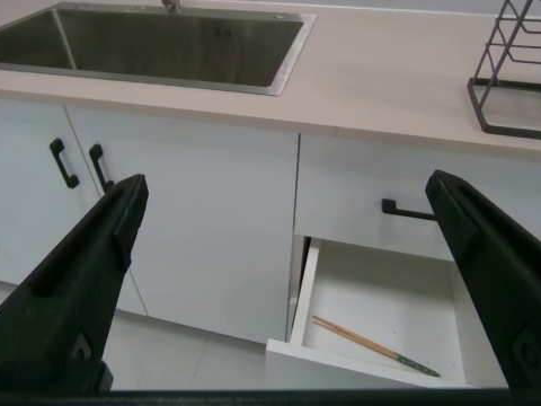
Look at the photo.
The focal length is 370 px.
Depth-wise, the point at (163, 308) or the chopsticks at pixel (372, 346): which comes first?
Looks like the chopsticks at pixel (372, 346).
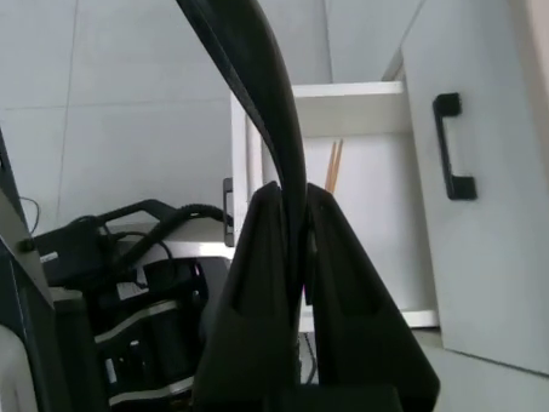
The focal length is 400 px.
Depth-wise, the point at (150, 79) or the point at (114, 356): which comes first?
Looks like the point at (114, 356).
